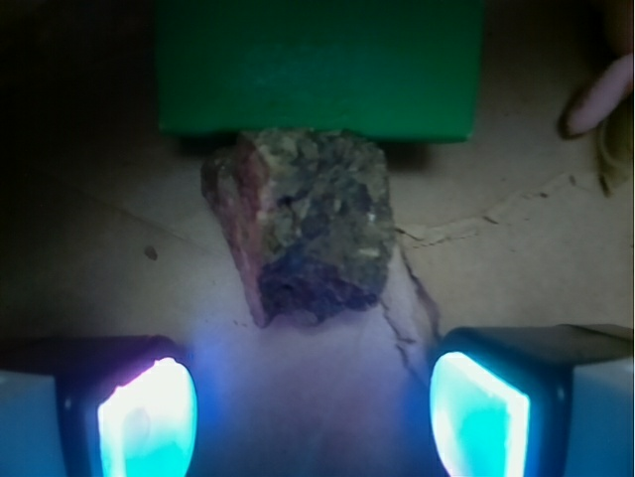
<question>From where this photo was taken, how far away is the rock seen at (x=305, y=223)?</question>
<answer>6 cm.</answer>
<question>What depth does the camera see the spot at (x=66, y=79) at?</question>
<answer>10 cm.</answer>
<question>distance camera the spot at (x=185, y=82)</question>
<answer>8 cm.</answer>
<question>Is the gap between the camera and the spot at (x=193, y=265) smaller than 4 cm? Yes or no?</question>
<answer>No.</answer>
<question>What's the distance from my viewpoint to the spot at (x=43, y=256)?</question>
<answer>9 cm.</answer>
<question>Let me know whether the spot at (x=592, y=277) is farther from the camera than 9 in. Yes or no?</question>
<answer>No.</answer>
